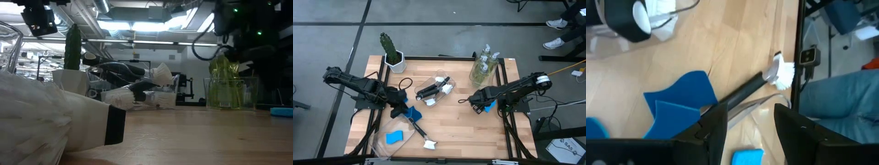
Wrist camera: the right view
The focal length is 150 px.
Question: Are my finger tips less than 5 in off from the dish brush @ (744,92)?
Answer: No

